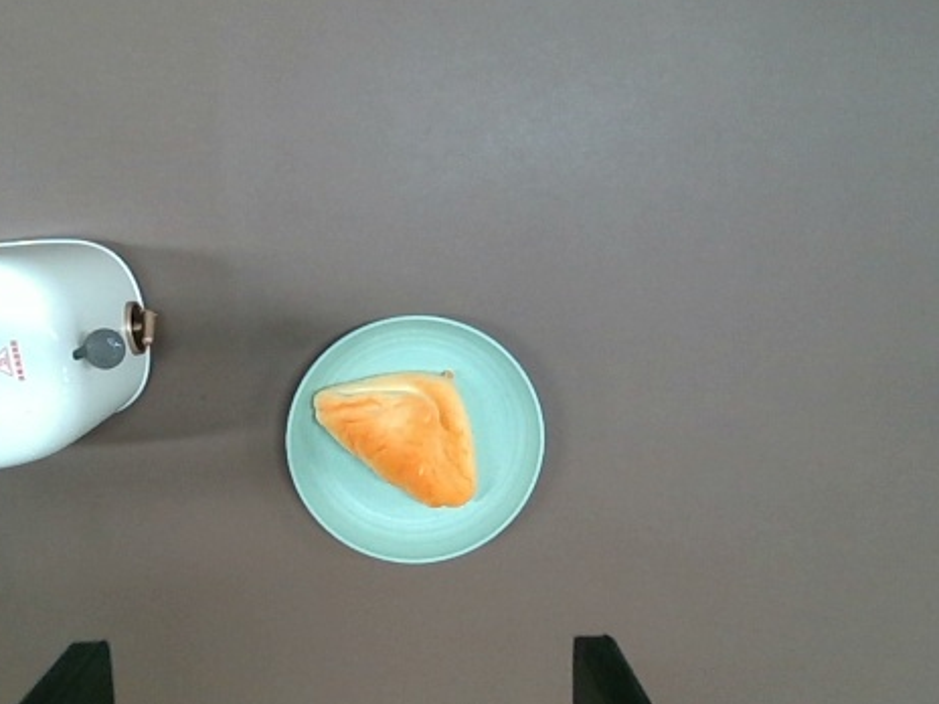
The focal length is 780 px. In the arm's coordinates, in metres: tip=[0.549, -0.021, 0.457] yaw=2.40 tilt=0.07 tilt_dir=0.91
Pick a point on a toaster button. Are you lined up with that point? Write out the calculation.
Toaster button: pixel (102, 348)
Where the gripper would land: (385, 319)
Gap right in the image ≈ -0.166 m
Gap up in the image ≈ 0.007 m (measured parallel to the ground, though from here the point appears below the landing spot)
Image right, in the arm's axes = (cos(yaw), sin(yaw)) = (cos(2.40), sin(2.40)) = (-0.737, 0.675)
Image up, in the arm's axes = (-sin(yaw), cos(yaw)) = (-0.675, -0.737)
Move = gap right × image right + gap up × image up = -0.166 × (-0.737, 0.675) + 0.007 × (-0.675, -0.737) = (0.118, -0.117) m
New position = tip + move = (0.549, -0.021) + (0.118, -0.117) = (0.667, -0.138) m
Distance to move = √(0.118² + (-0.117)²) = 0.166 m
Lined up (within 0.02 m)? 0.166 ≥ 0.02, so no
